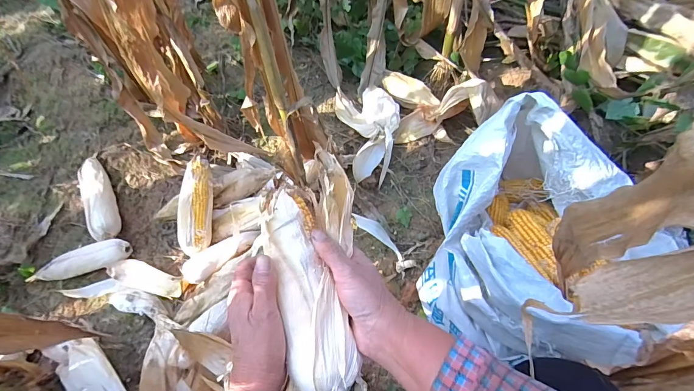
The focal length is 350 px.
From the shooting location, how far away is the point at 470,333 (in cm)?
62.6

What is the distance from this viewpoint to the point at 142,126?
92.1cm

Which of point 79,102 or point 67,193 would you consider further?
point 79,102

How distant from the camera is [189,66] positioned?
80.3 centimetres

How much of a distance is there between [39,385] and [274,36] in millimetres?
806

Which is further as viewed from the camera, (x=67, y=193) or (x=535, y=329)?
(x=67, y=193)

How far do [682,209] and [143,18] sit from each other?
804 mm

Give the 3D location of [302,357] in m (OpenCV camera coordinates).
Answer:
(-0.040, 0.146, 0.312)

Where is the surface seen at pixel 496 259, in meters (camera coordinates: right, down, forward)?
(0.246, 0.106, 0.571)

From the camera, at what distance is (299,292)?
323 mm

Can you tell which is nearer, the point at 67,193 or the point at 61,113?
the point at 67,193

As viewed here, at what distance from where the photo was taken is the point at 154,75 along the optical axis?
1.780 feet

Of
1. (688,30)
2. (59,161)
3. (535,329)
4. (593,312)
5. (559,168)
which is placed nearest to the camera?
(593,312)

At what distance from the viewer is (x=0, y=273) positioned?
0.85 m

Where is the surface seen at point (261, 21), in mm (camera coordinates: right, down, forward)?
(-110, -224, 446)

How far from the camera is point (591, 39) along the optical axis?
87.1 centimetres

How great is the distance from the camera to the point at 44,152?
1042mm

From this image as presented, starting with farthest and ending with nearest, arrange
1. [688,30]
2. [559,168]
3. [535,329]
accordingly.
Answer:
1. [688,30]
2. [559,168]
3. [535,329]

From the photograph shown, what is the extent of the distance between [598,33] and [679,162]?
2.475 feet

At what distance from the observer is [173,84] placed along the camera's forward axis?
731 mm

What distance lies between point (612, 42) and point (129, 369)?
4.614ft

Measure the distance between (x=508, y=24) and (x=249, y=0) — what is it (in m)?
0.95

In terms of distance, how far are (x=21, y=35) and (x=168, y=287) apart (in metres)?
1.25
